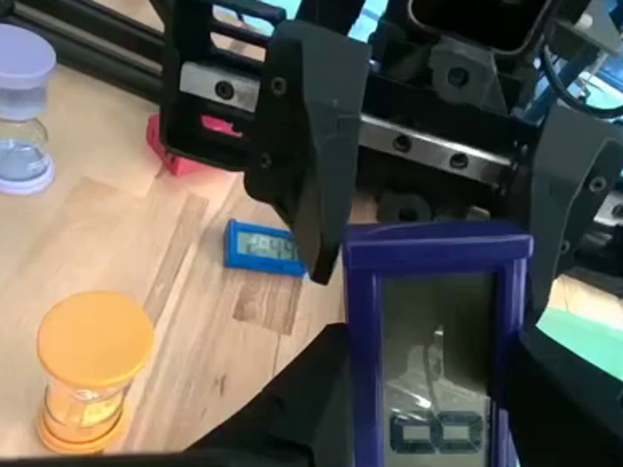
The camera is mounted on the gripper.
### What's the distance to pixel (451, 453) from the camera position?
97 mm

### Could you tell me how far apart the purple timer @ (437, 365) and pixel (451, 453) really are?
19 mm

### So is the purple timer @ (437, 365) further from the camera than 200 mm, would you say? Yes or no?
no

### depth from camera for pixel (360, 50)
145 mm

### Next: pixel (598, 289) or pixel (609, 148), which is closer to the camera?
pixel (609, 148)

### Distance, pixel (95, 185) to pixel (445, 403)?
366 mm

